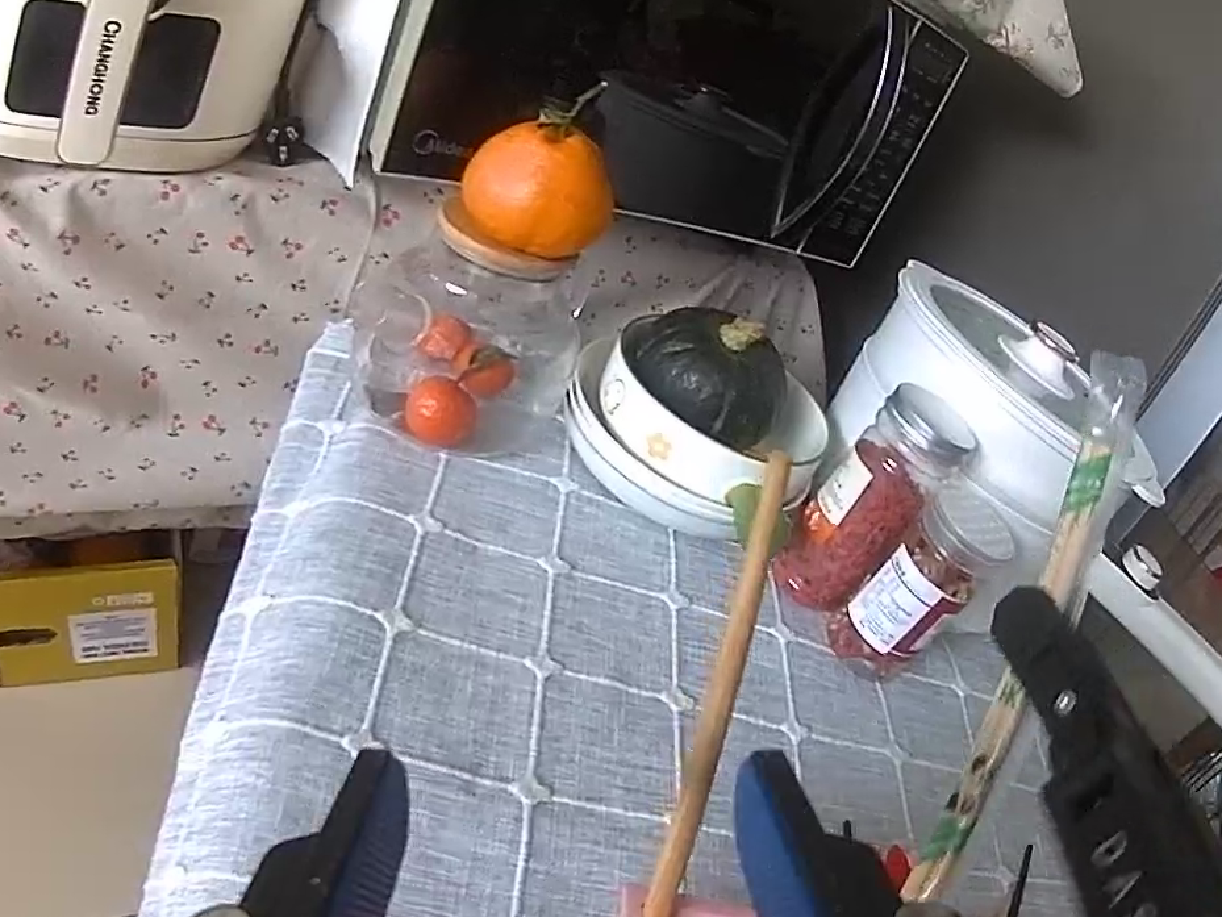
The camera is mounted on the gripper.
The dark squash @ (x=717, y=371) is approximately one hundred five millimetres in width.
The distance from the camera to the dark squash @ (x=717, y=371) is four hundred fifty-eight millimetres.
